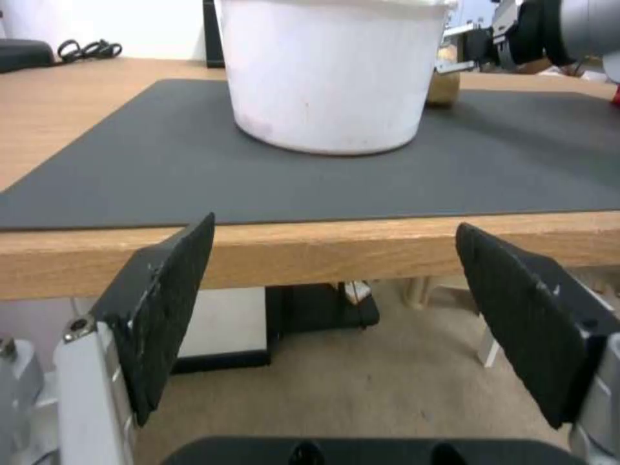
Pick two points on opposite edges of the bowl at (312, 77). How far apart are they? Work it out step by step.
True size ≈ 18.8 cm
Endpoints: (227, 77), (431, 77)
Apparent size = 431 - 227 = 204 px
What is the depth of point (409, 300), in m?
1.41
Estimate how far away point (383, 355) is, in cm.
118.5
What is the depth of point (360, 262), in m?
0.20
